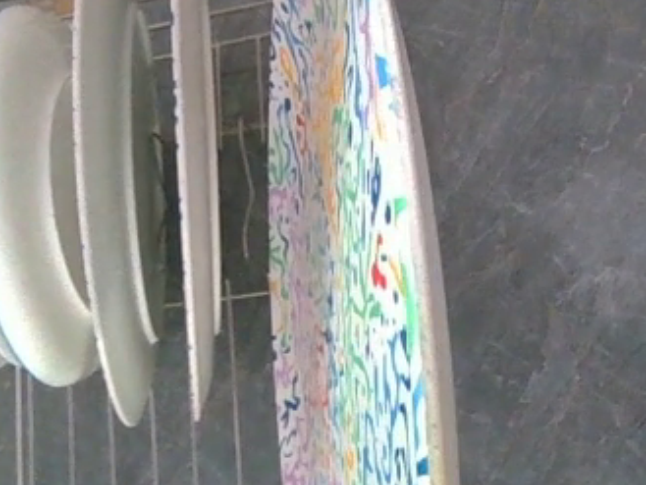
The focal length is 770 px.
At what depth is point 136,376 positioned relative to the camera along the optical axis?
365 mm

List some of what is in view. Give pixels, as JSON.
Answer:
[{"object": "white plate", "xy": [346, 215]}]

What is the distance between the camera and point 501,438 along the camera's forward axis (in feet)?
1.47

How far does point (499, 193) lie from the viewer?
1.532 ft

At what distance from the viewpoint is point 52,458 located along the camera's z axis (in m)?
0.56

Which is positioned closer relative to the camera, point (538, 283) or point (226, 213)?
point (538, 283)

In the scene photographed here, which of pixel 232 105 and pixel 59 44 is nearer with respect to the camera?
pixel 59 44

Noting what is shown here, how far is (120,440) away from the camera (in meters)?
0.55

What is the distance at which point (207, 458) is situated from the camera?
20.43 inches

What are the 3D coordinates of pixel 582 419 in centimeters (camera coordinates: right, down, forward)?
(15.1, 10.3, 43.0)

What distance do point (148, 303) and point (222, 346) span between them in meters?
0.16

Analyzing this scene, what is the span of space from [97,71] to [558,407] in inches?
11.94

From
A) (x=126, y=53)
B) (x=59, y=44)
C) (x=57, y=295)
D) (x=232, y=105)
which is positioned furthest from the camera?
(x=232, y=105)

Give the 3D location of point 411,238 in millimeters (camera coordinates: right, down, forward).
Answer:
(10, 0, 86)

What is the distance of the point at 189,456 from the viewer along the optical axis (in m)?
0.52

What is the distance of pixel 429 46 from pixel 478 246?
0.450ft

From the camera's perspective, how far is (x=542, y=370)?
44.2 centimetres

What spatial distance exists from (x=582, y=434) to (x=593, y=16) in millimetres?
256
